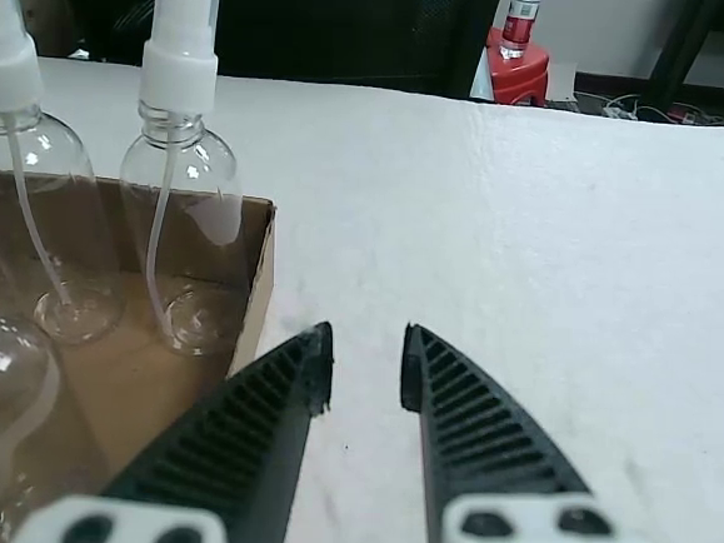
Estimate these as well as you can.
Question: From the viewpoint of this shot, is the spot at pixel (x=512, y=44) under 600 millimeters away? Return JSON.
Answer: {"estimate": false}

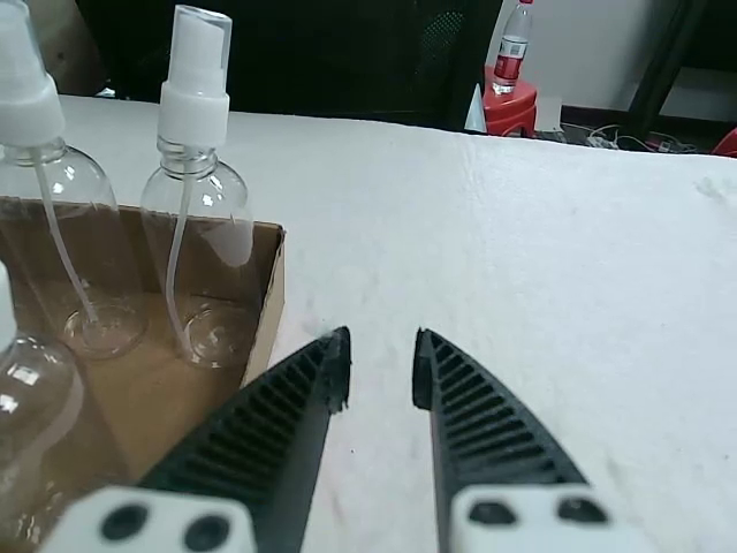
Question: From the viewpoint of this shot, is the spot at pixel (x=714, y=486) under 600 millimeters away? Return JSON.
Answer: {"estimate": true}

